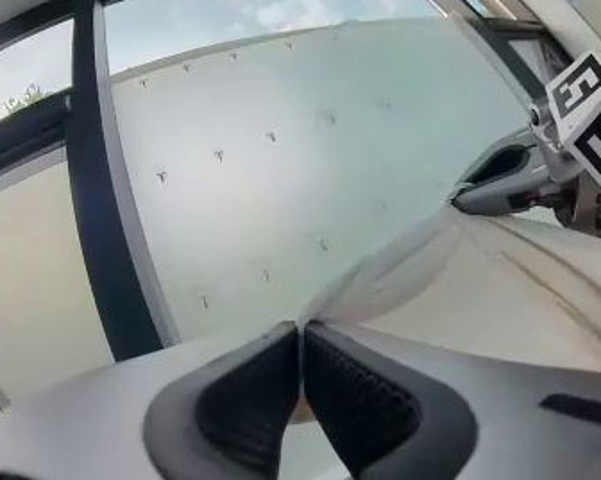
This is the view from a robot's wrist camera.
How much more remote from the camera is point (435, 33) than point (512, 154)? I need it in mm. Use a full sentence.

Relative to the camera, point (435, 33) is deeper than point (512, 154) by 689 mm.

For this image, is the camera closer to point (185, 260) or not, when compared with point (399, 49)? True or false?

True

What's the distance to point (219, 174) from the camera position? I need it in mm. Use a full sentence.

Seen from the camera, point (219, 174) lies at a depth of 641 mm.

